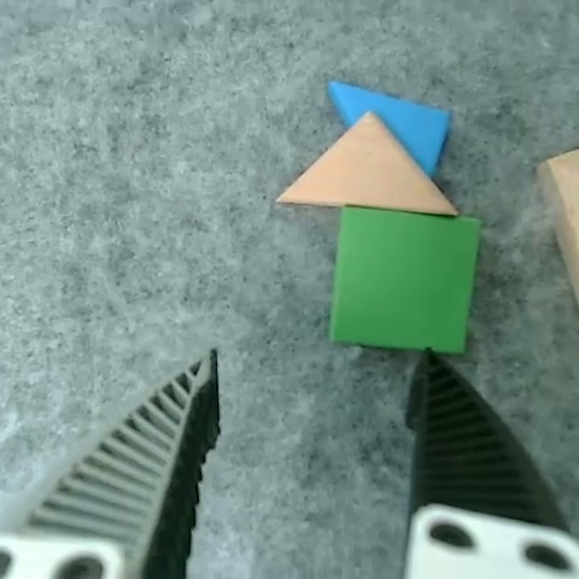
To grasp the green square, the gripper must open about 32 millimetres.
The distance between the lens and the green square is 126 millimetres.
The vector from the tan triangle located at (367, 169) to the blue triangle located at (417, 126) has a length of 20 millimetres.
